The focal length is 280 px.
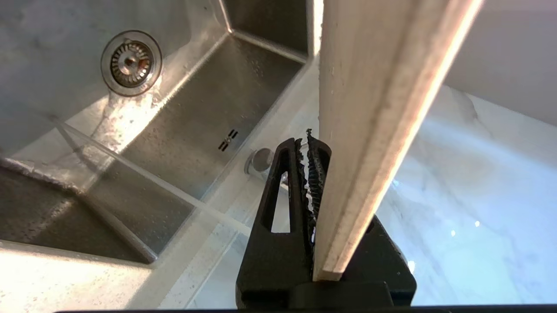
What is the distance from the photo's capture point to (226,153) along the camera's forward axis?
53.9cm

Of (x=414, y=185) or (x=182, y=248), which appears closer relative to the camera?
(x=182, y=248)

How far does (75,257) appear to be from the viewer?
299 millimetres

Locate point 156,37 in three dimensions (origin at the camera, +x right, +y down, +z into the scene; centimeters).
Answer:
(-22.1, -21.5, 50.6)

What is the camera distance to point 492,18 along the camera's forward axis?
1.738ft

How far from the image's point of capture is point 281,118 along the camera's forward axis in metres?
0.592

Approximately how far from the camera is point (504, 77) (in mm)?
591

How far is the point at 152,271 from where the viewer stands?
441 mm

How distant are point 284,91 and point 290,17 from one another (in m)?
0.142

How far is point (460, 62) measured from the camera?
62.1cm

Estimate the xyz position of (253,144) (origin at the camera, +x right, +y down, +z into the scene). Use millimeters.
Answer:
(-48, -23, 545)

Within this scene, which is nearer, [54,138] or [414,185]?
[54,138]

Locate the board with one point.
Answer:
(370, 130)

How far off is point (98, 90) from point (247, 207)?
1.087 ft

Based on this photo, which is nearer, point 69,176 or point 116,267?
point 116,267

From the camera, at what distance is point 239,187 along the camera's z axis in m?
0.543

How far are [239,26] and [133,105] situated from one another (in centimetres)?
29.1

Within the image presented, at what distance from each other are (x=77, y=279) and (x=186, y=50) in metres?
0.446
